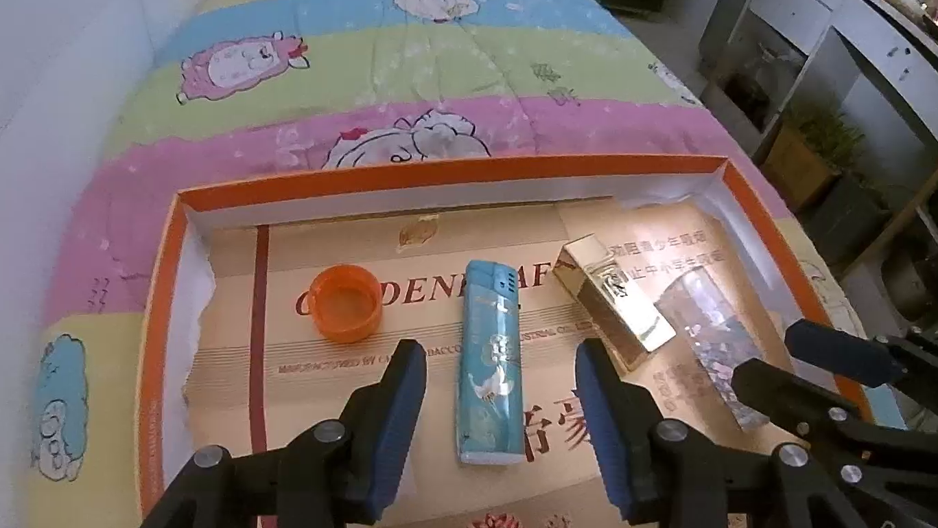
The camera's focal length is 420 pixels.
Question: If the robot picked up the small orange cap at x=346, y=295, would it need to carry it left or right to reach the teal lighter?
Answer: right

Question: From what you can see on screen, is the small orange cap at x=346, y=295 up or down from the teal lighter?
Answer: up

